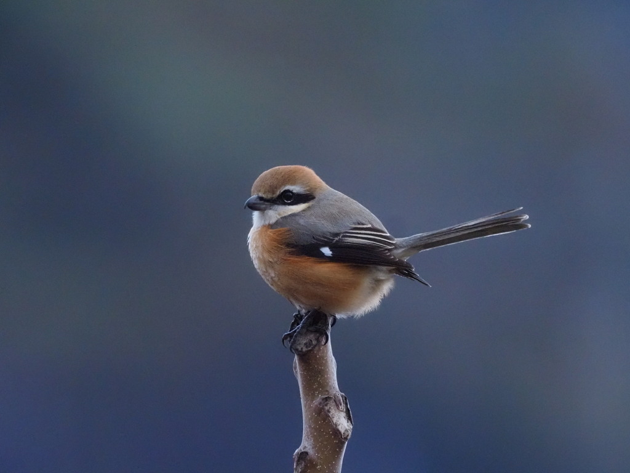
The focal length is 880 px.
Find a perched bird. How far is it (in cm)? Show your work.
Pixel: (338, 244)
Opposite edges: (250, 234), (527, 226)
Size in pixels = sqrt((527 - 250)**2 + (234 - 226)**2) = 277 px
Actual size ~ 17.0 cm
Depth = focal length * actual size / size in pixels = 880 * 17.0 / 277 = 54.0 cm
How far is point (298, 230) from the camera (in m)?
0.541
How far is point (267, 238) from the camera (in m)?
0.547
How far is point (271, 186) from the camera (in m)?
0.547
